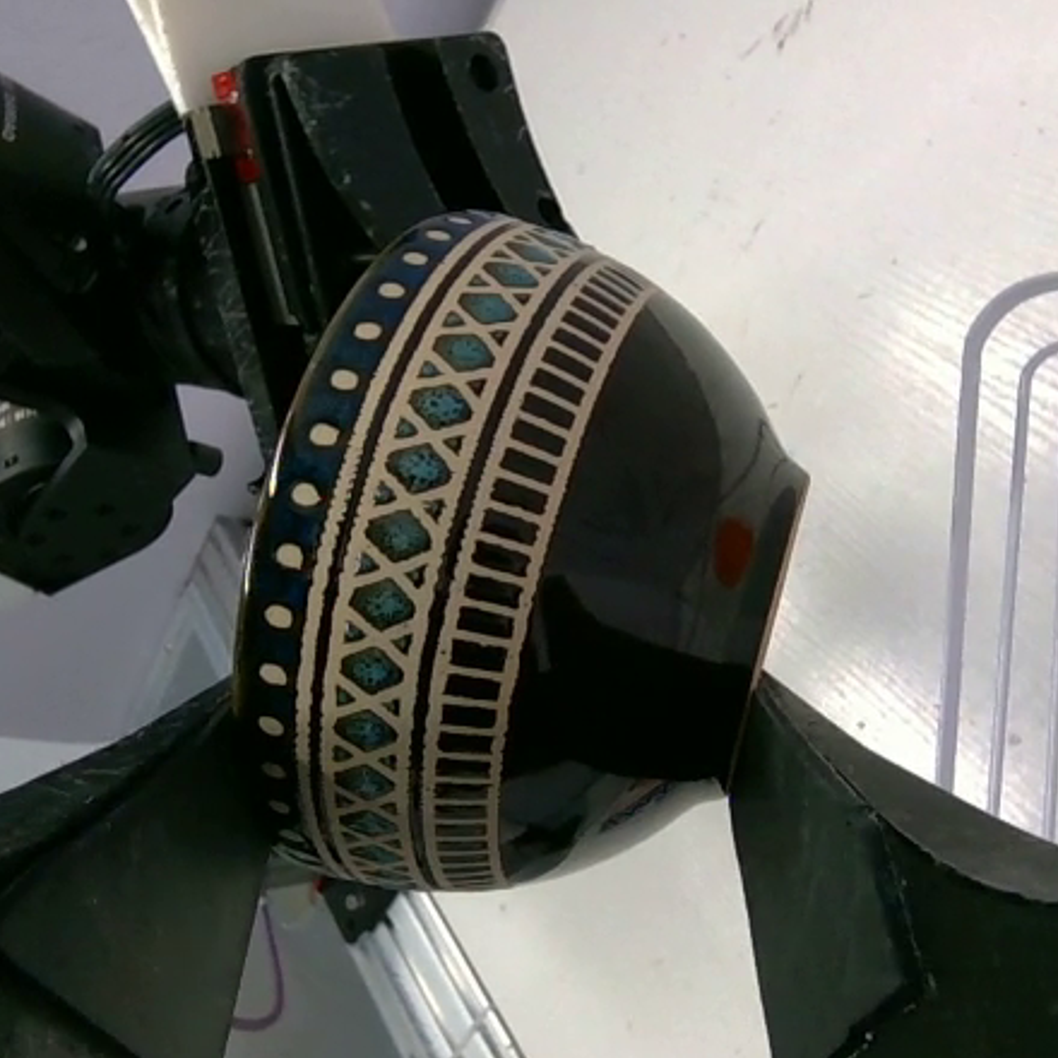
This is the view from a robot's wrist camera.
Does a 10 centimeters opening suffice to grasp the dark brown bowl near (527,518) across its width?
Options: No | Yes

Yes

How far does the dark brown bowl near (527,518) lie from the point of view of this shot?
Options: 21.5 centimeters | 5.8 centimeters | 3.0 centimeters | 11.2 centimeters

11.2 centimeters

